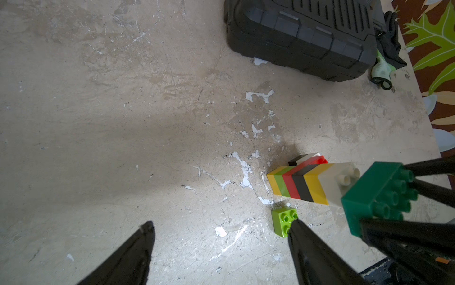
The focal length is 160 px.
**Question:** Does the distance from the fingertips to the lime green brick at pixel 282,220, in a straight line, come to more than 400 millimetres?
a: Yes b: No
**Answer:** b

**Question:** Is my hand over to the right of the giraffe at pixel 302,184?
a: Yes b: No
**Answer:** b

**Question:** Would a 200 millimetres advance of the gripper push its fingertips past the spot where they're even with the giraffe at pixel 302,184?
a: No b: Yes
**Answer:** b

